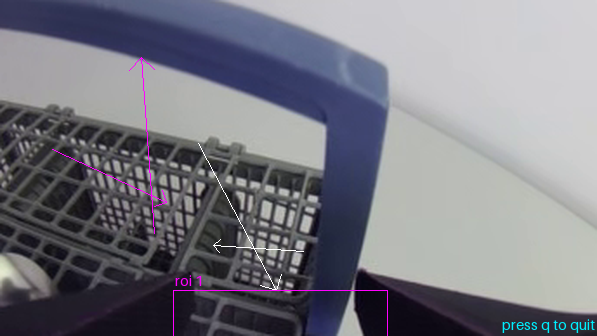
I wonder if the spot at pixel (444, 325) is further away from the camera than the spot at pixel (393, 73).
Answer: no
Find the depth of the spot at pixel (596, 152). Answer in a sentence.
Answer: The spot at pixel (596, 152) has a depth from the camera of 13.6 in.
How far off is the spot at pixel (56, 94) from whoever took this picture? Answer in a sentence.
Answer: In camera coordinates, the spot at pixel (56, 94) has a depth of 15.9 in.
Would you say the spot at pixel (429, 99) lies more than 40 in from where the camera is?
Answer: no
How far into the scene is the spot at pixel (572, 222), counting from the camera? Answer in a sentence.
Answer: The spot at pixel (572, 222) appears at a camera distance of 14.3 in.
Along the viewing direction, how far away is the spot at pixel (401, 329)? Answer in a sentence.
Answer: The distance from the camera to the spot at pixel (401, 329) is 3.4 in.
